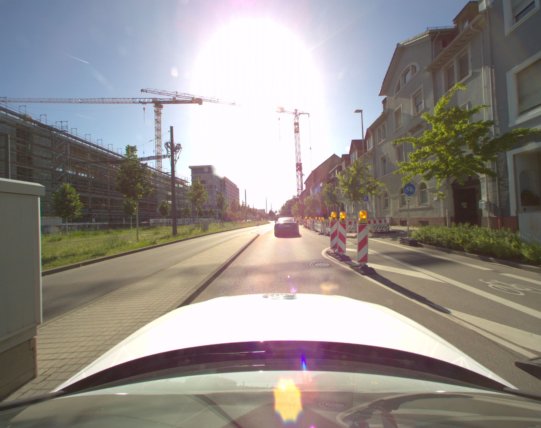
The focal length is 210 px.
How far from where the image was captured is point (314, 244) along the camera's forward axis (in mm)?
10650

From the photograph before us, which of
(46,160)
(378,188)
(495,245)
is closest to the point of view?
(495,245)

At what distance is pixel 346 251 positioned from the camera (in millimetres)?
8073

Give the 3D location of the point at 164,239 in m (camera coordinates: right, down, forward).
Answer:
(-7.11, 1.73, 14.25)

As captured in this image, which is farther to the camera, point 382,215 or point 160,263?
point 382,215

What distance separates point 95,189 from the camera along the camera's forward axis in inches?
2009

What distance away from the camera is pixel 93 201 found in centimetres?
5700

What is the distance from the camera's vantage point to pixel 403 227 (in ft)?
56.4

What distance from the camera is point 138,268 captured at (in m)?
6.57

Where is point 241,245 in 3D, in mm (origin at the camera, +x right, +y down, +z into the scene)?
(-1405, 1522, 10144)

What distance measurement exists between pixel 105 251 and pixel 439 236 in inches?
528

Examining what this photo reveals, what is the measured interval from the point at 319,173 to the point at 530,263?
58.1 metres

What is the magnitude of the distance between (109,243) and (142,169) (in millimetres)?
7207

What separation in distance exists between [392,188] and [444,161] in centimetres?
1264

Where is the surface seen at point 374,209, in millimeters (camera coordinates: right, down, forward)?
(12257, -492, 23908)

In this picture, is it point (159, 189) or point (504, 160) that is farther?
point (159, 189)

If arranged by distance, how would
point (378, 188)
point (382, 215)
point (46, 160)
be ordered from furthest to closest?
1. point (46, 160)
2. point (382, 215)
3. point (378, 188)

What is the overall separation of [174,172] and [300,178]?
1340 inches

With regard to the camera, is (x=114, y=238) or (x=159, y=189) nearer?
(x=114, y=238)

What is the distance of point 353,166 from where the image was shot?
60.4ft

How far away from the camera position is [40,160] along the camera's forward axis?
40579mm

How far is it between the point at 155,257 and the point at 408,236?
512 inches

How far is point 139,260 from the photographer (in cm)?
788
